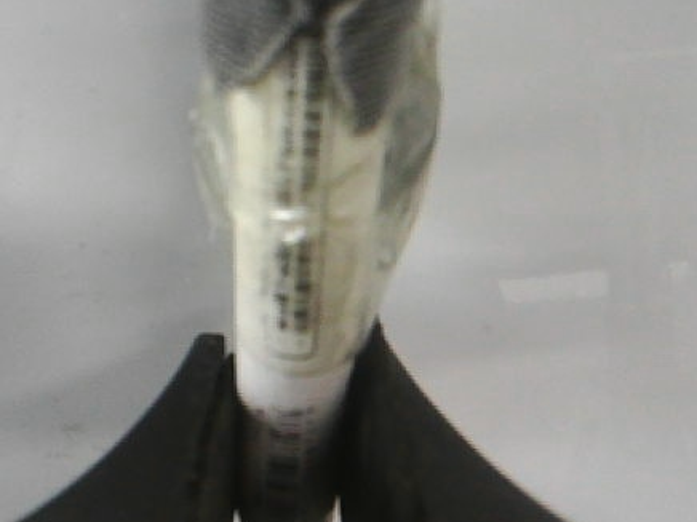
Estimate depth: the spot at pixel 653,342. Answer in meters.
roughly 0.144 m
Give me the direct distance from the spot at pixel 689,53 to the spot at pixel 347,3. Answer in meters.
roughly 0.065 m
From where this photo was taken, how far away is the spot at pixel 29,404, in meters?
roughly 0.133 m
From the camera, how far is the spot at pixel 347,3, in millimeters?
roughly 65 mm
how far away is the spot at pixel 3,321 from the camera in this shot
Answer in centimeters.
roughly 12.1 cm
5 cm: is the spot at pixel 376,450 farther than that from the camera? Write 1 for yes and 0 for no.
1
